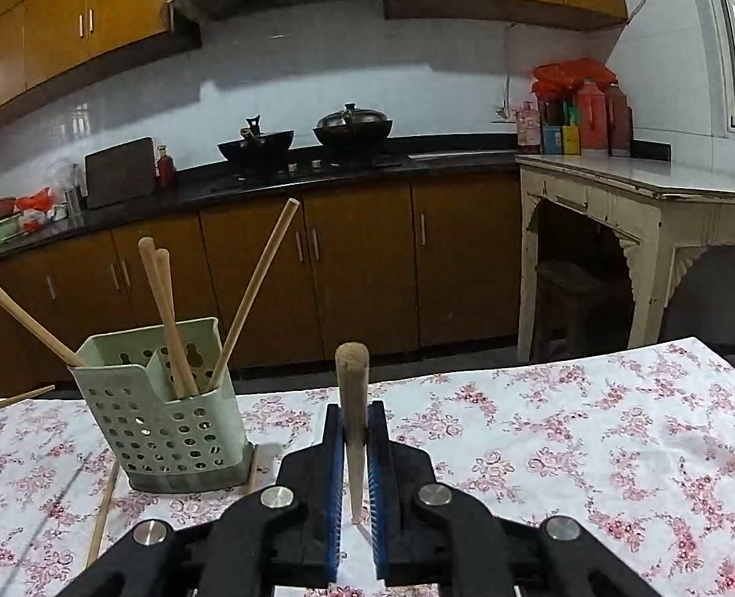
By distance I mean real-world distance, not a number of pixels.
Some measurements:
Input: The spot at pixel <551, 25> to the spot at pixel <525, 133>, how far?
Output: ~0.66 m
Input: Report the depth value at the spot at pixel <444, 347>.
Output: Somewhere near 1.67 m.
Input: Quick check: how far is the spot at pixel <440, 573> from the spot at pixel <557, 120>?
Output: Approximately 2.10 m.
Input: Depth ordering question: the spot at pixel <440, 573> in front of the spot at pixel <525, 133> relative to the camera?
Output: Yes.
Input: Is the spot at pixel <557, 120> nearer than 3.9 m to the camera or not?
Output: Yes.
